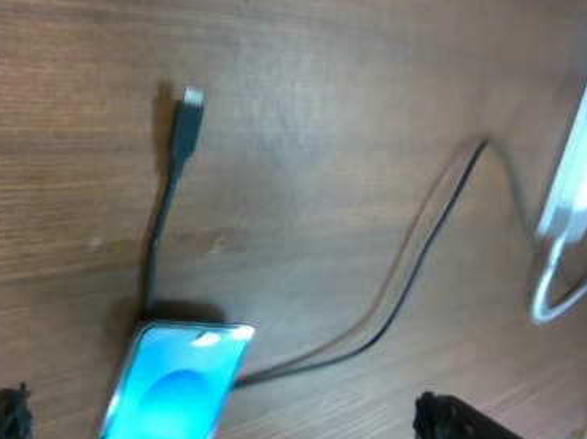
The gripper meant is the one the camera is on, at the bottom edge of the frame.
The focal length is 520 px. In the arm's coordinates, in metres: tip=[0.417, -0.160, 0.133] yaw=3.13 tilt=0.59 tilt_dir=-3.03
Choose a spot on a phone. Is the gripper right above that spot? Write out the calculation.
Phone: at (182, 363)
Where the gripper would land: (33, 202)
Offset right in the picture ≈ 0.058 m
Offset up in the picture ≈ -0.094 m
Picture right, in the arm's axes = (cos(yaw), sin(yaw)) = (cos(3.13), sin(3.13)) = (-1.000, 0.012)
Picture up, in the arm's axes = (-sin(yaw), cos(yaw)) = (-0.012, -1.000)
Move = offset right * picture right + offset up * picture up = 0.058 * (-1.000, 0.012) + (-0.094) * (-0.012, -1.000) = (-0.057, 0.095) m
New position = tip + move = (0.417, -0.160) + (-0.057, 0.095) = (0.360, -0.065) m
Distance to move = sqrt((-0.057)^2 + 0.095^2) = 0.111 m
Lined up (within 0.02 m)? 0.111 >= 0.02, so no
